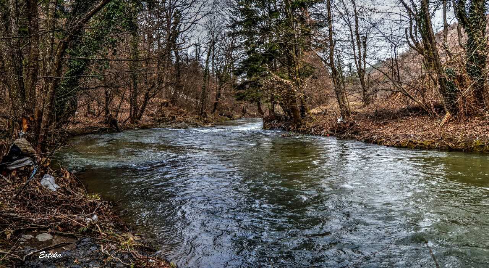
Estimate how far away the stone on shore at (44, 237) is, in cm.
311.3
